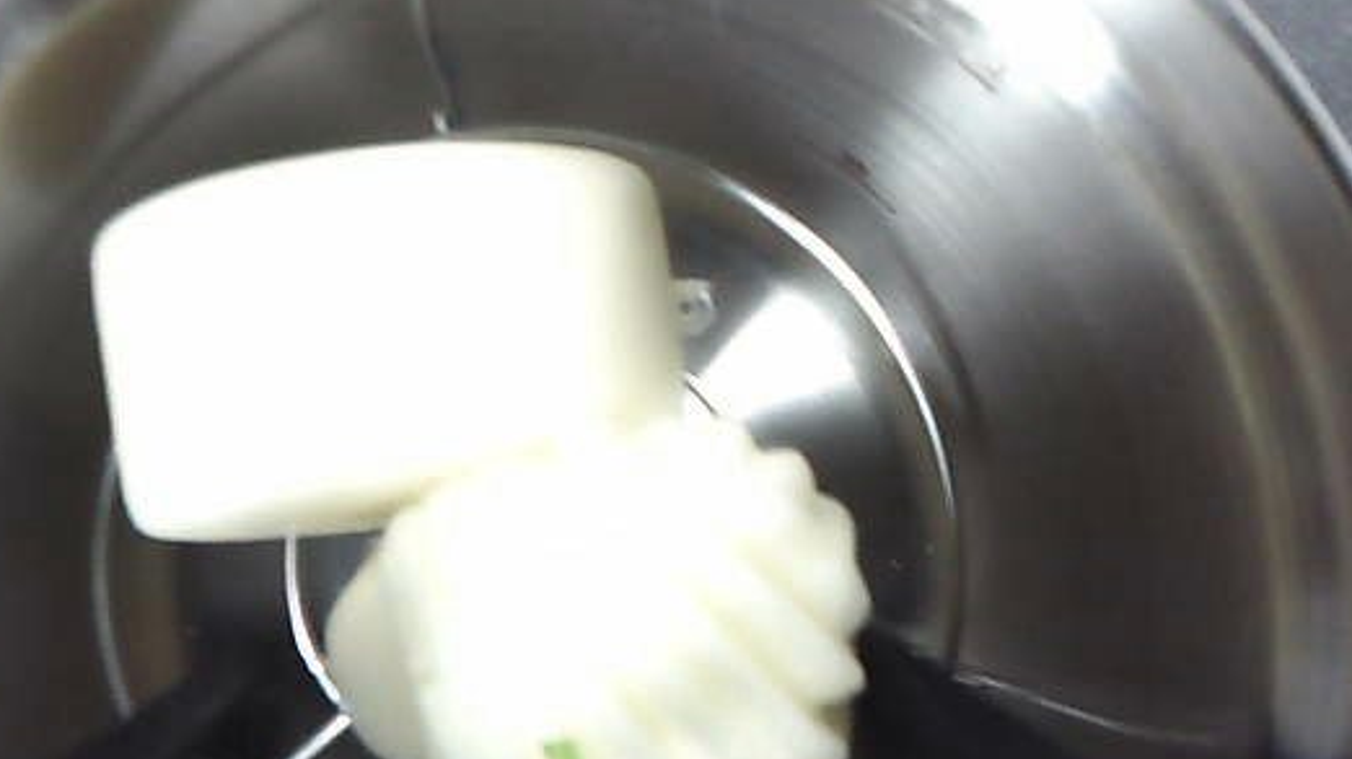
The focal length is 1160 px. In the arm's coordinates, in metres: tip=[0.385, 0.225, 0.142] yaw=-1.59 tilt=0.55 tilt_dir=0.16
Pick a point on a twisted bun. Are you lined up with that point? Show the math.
Twisted bun: at (607, 654)
Spot straight below the gripper: (574, 670)
Error right in the image ~ 0.005 m
Error up in the image ~ 0.003 m
Image right, in the arm's axes = (cos(yaw), sin(yaw)) = (cos(-1.59), sin(-1.59)) = (-0.019, -1.000)
Image up, in the arm's axes = (-sin(yaw), cos(yaw)) = (1.000, -0.019)
Move = error right * image right + error up * image up = 0.005 * (-0.019, -1.000) + 0.003 * (1.000, -0.019) = (0.003, -0.005) m
New position = tip + move = (0.385, 0.225) + (0.003, -0.005) = (0.388, 0.220) m
Length of the move = sqrt(0.003**2 + (-0.005)**2) = 0.006 m
Lined up (within 0.02 m)? 0.006 < 0.02, so yes
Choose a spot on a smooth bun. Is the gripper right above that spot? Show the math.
Smooth bun: at (374, 330)
Spot straight below the gripper: (574, 670)
Error right in the image ~ -0.017 m
Error up in the image ~ 0.032 m
Image right, in the arm's axes = (cos(yaw), sin(yaw)) = (cos(-1.59), sin(-1.59)) = (-0.019, -1.000)
Image up, in the arm's axes = (-sin(yaw), cos(yaw)) = (1.000, -0.019)
Move = error right * image right + error up * image up = -0.017 * (-0.019, -1.000) + 0.032 * (1.000, -0.019) = (0.032, 0.016) m
New position = tip + move = (0.385, 0.225) + (0.032, 0.016) = (0.417, 0.241) m
Length of the move = sqrt(0.032**2 + 0.016**2) = 0.036 m
Lined up (within 0.02 m)? 0.036 >= 0.02, so no
